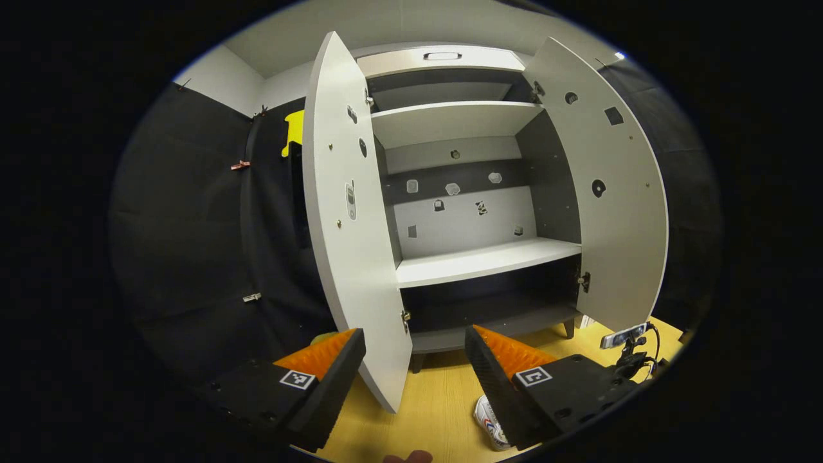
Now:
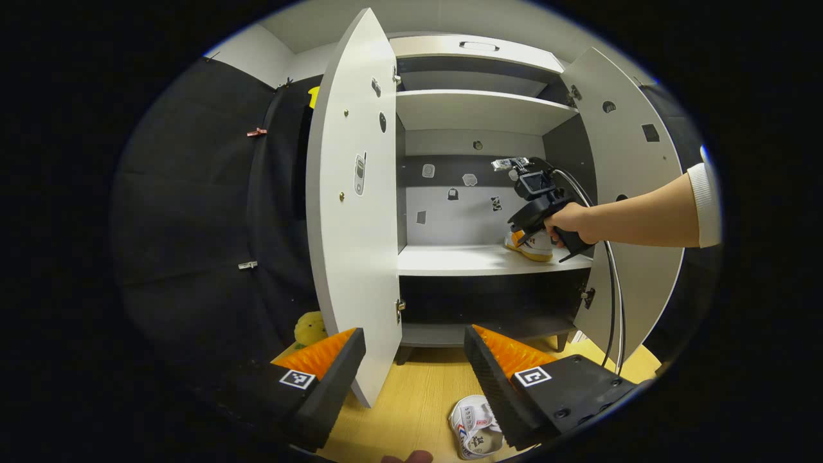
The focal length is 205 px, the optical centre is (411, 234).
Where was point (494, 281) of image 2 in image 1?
[490, 281]
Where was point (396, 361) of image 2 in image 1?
[411, 370]
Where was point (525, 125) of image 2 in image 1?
[497, 127]
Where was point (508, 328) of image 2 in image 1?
[513, 323]
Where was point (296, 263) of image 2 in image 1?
[298, 289]
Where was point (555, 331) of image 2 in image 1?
[561, 319]
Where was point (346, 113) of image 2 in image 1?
[330, 147]
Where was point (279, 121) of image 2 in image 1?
[260, 151]
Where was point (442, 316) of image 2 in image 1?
[448, 322]
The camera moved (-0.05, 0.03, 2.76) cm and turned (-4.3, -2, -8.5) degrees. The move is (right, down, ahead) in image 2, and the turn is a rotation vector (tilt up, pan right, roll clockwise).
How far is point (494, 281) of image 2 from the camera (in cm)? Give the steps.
In image 1: (490, 281)
Lens distortion: too large to triangulate
Depth ≈ 64.4 cm
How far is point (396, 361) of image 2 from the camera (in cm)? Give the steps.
In image 1: (411, 370)
Lens distortion: too large to triangulate
Depth ≈ 46.7 cm
